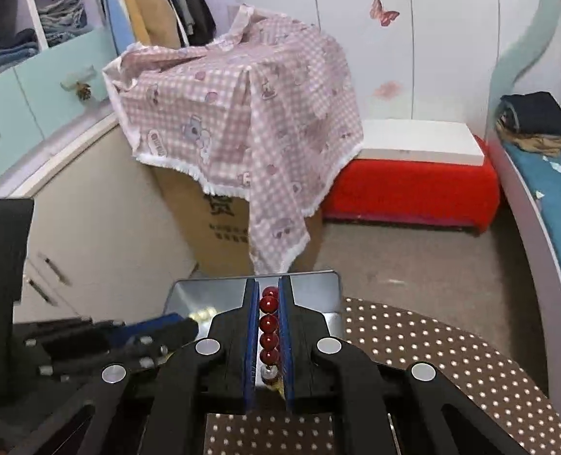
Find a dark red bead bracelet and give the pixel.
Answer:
[269, 322]

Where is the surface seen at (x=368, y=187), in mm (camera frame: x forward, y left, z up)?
(1152, -349, 156)

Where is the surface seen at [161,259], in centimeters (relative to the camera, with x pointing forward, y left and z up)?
(101.5, 42.4, -11.5)

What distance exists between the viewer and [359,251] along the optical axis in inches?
48.63

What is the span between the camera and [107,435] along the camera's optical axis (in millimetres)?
40

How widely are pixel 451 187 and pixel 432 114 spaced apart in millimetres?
403

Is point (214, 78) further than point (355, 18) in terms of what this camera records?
No

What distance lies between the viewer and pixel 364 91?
1228 millimetres

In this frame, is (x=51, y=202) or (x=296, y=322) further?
(x=51, y=202)

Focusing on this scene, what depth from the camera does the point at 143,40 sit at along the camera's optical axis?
0.767 meters

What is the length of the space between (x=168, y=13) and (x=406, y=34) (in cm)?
94.8

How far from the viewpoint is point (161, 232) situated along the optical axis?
3.300 ft

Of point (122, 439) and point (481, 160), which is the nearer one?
point (122, 439)

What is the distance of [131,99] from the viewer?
0.715 metres

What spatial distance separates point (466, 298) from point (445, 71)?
3.103ft

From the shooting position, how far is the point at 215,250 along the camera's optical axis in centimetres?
109.6

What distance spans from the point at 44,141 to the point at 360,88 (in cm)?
125.0

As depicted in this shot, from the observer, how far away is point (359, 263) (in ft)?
3.904
